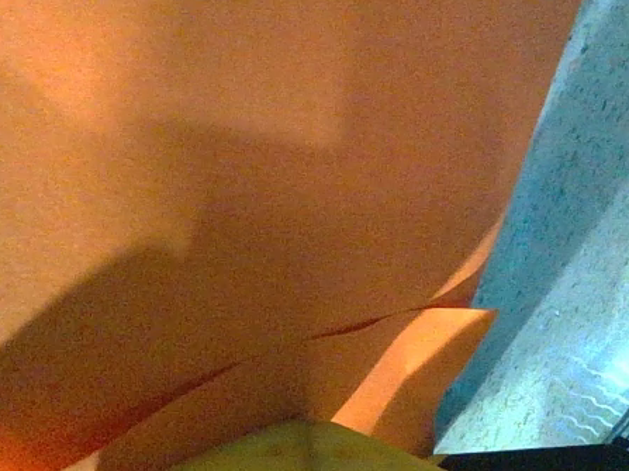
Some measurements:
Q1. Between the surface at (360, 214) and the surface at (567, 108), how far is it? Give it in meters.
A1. 0.072 meters

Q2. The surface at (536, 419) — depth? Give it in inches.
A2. 8.3 inches

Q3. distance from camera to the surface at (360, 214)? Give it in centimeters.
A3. 8.1 centimeters

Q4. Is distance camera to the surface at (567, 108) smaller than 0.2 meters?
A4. Yes

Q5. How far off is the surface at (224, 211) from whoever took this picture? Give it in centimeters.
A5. 6.3 centimeters

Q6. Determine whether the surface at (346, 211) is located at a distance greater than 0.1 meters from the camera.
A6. No

